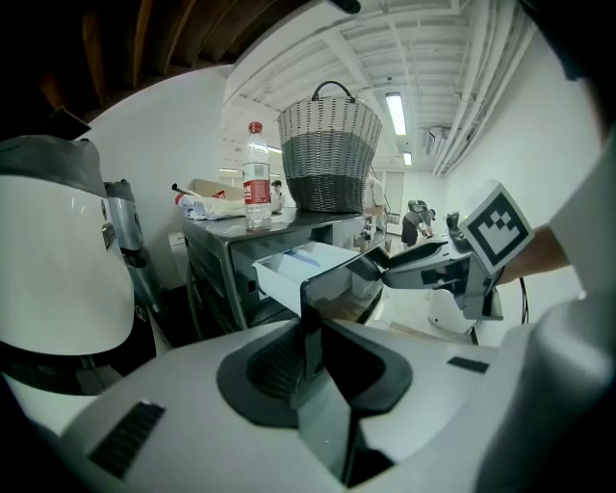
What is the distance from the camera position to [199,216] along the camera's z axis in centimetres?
32.2

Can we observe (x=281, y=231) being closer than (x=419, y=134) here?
Yes

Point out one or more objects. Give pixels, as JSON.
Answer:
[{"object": "ceiling strip light", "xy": [395, 113]}]

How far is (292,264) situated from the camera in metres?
0.22

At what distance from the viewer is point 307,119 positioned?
0.40 metres

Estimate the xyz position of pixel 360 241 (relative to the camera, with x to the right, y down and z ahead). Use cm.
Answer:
(16.8, -2.0, 44.9)

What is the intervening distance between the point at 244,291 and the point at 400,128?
9.628 feet

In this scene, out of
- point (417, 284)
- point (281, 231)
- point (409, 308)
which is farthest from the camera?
point (409, 308)

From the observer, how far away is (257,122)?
259 mm

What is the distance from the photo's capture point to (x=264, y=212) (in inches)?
12.68

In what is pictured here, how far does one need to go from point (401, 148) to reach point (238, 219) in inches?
167.48

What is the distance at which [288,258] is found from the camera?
0.766 ft

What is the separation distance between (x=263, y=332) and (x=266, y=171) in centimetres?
31.6

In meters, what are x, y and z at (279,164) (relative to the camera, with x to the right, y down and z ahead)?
(-0.962, -2.819, 4.452)

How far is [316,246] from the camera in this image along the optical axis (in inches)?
11.13

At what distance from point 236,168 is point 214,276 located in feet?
17.20

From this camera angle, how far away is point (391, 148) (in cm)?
293.4

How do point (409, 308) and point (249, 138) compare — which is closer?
point (249, 138)
